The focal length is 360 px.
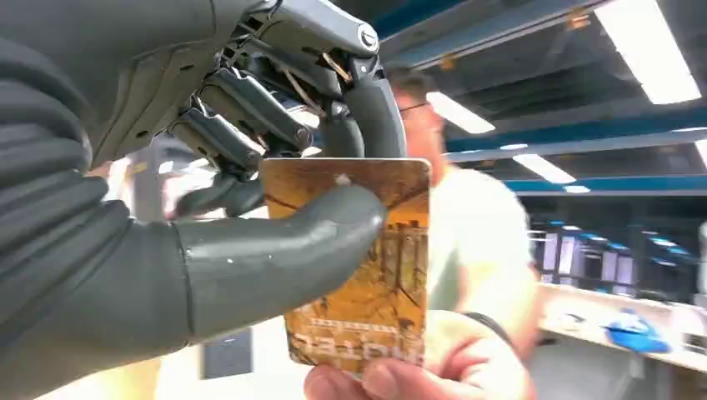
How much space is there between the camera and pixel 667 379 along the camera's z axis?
71.24 inches

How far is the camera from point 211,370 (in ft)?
1.169

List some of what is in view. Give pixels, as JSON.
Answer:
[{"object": "card", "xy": [370, 260]}]
